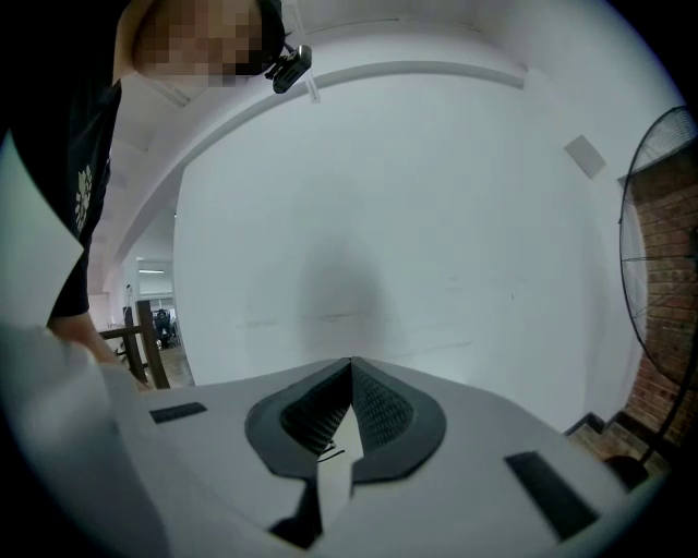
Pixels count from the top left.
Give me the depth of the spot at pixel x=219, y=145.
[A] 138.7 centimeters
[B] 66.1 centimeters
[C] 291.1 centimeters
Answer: B
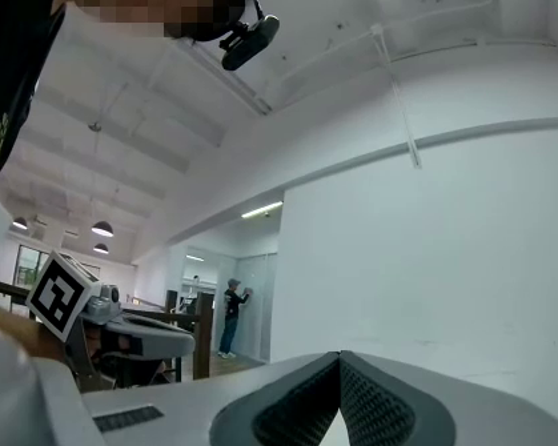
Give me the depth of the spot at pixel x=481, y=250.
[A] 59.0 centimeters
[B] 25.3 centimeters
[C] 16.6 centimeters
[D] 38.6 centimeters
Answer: A
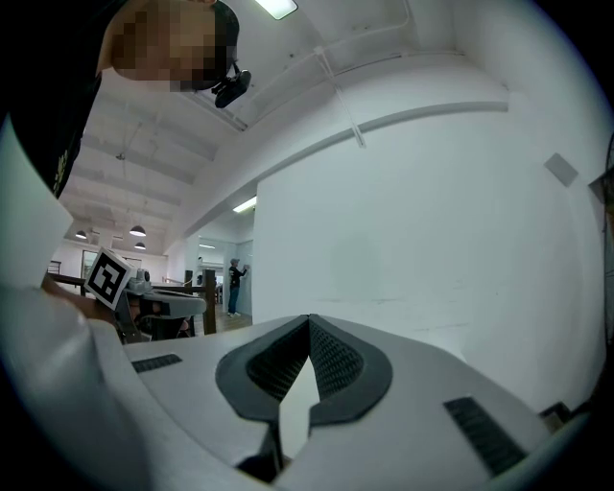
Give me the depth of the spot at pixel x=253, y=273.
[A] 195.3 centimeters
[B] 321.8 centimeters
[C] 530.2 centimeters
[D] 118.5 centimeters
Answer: D
